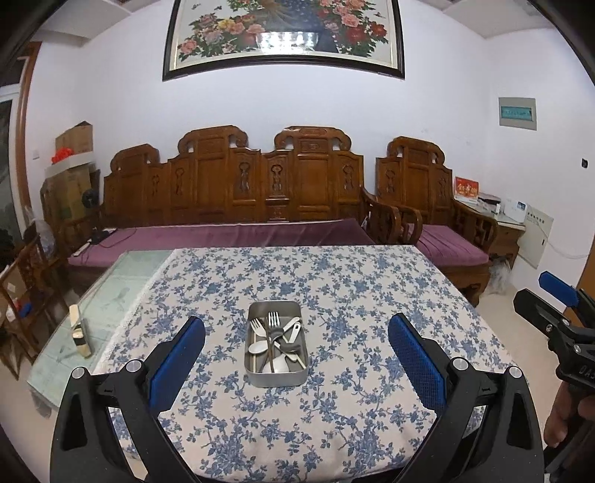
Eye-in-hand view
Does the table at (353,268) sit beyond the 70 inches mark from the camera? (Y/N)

N

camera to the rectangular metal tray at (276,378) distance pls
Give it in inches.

15 inches, roughly.

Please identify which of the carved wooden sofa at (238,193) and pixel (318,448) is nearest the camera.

Pixel (318,448).

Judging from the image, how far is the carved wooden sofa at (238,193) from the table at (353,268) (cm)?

Looks like 103 centimetres.

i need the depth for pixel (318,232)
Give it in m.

Its depth is about 1.36 metres.

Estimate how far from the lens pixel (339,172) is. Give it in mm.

About 1489 millimetres from the camera.

